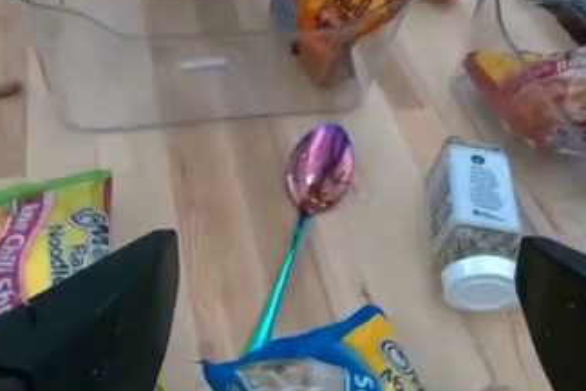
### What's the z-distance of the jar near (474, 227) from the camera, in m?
0.344m

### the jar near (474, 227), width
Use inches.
2.0in

